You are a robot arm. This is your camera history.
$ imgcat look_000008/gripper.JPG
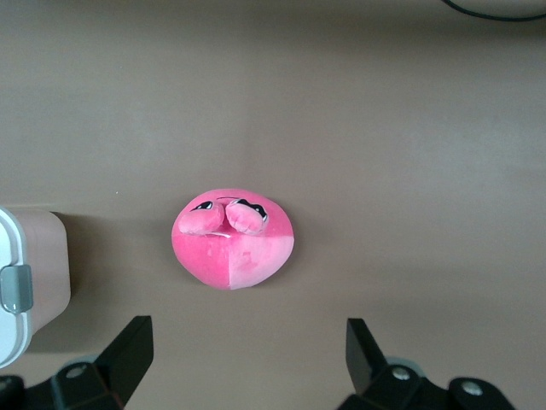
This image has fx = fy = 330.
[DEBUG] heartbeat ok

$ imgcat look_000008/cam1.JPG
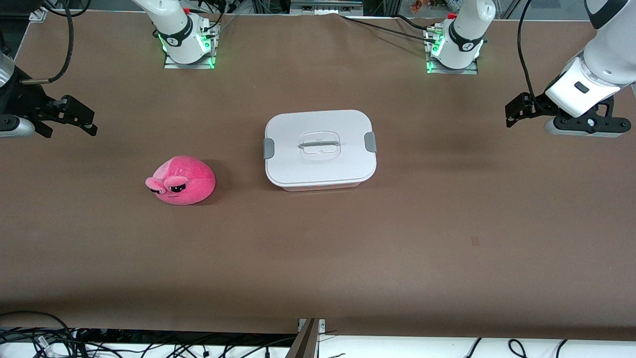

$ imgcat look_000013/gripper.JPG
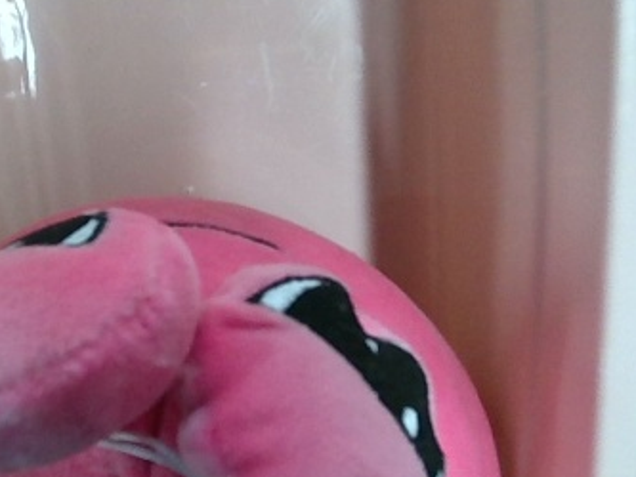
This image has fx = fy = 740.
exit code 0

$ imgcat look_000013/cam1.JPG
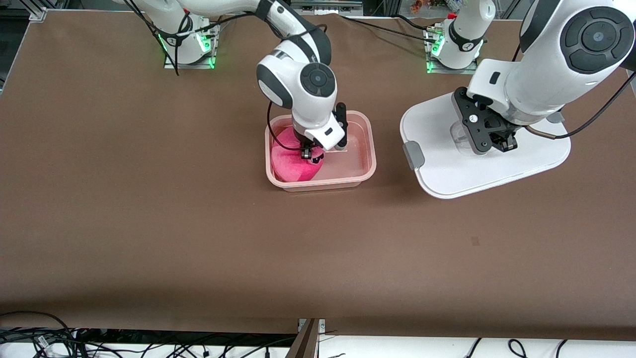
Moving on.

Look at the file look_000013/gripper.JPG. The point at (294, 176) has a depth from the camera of 0.286 metres.
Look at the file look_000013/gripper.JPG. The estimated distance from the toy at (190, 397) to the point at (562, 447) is 0.117 metres.
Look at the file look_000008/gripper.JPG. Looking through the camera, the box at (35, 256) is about 0.478 metres away.
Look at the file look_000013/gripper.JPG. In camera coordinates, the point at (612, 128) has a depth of 0.163 metres.
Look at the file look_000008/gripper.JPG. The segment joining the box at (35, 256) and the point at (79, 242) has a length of 0.116 metres.
